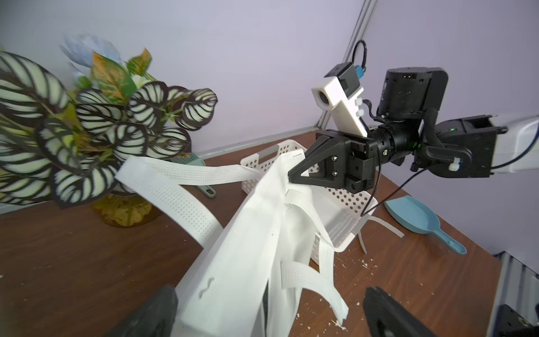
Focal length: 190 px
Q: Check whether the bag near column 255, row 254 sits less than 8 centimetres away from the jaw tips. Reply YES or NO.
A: YES
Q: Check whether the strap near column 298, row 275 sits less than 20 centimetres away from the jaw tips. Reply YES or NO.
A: YES
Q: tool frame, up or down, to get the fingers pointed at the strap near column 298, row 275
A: down
